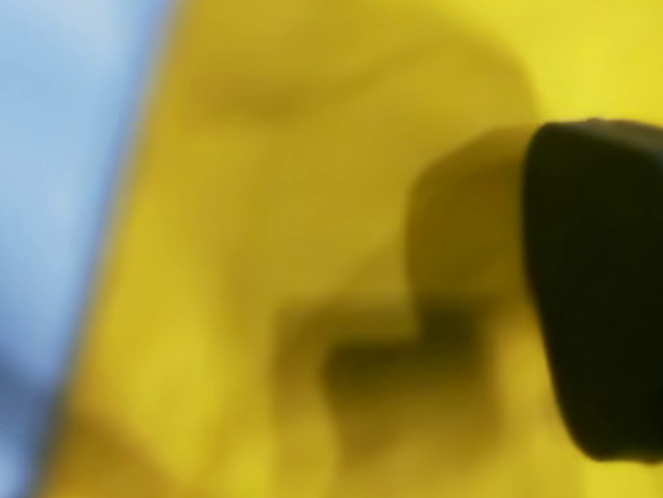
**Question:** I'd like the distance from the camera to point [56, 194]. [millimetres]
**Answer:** 122

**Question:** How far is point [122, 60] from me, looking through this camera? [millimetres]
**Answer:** 121

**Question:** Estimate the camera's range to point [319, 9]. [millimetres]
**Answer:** 122

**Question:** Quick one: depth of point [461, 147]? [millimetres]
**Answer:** 127

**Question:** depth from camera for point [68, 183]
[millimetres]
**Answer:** 122

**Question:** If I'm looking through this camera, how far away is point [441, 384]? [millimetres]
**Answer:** 131

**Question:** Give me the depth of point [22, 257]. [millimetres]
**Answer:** 123

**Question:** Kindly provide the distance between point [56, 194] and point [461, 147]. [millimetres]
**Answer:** 64

